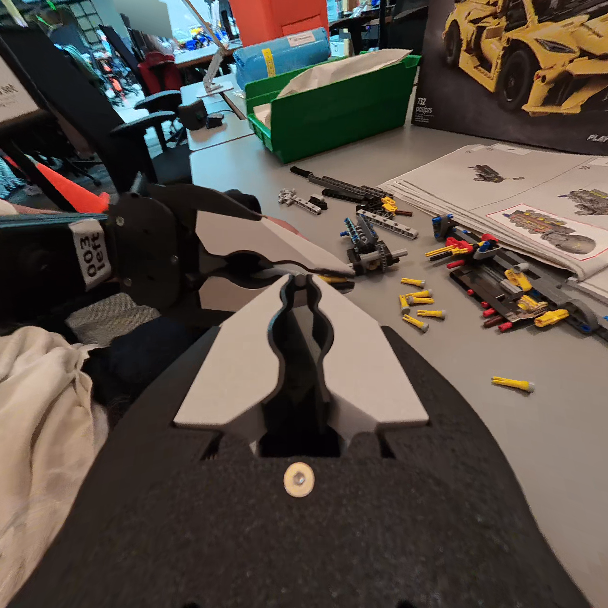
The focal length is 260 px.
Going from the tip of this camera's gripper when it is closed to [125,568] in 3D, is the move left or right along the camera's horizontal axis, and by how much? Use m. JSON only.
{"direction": "left", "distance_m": 0.027}

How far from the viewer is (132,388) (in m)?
0.26

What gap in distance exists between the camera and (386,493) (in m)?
0.05

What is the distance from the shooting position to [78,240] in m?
0.14

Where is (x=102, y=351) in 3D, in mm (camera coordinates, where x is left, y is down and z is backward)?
(239, 56, -303)

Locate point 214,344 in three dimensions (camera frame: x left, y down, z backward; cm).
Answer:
(3.1, 1.4, -8.7)

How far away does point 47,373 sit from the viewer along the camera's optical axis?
0.698 feet

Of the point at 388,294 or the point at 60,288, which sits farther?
the point at 388,294

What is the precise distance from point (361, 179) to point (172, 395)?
0.42 meters

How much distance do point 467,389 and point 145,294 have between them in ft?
0.77

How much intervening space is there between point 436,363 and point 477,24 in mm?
500

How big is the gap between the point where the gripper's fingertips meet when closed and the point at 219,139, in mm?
694

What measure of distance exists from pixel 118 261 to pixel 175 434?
0.517 feet

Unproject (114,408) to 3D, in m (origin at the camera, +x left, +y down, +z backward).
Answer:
(0.174, 0.096, -0.234)

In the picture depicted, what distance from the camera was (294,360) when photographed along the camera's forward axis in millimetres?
196

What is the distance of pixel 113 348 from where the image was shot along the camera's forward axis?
30.9 centimetres

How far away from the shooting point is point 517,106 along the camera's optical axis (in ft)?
1.23

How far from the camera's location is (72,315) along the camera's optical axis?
1341 mm

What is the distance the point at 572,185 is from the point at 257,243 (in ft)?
1.23

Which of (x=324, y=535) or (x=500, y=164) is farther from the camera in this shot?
(x=500, y=164)

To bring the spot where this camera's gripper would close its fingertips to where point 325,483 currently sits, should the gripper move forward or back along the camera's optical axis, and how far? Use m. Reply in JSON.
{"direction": "back", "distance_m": 0.103}

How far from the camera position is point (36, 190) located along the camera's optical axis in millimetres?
2635

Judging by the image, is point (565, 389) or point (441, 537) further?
point (565, 389)

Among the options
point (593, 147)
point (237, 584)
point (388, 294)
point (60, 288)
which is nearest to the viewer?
point (237, 584)

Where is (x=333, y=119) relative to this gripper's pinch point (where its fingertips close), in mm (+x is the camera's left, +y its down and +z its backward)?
(-54, -317, -307)

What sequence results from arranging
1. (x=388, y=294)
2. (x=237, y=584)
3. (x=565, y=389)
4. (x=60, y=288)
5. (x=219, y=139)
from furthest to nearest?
(x=219, y=139)
(x=388, y=294)
(x=565, y=389)
(x=60, y=288)
(x=237, y=584)

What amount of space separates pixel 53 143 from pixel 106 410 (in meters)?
3.29
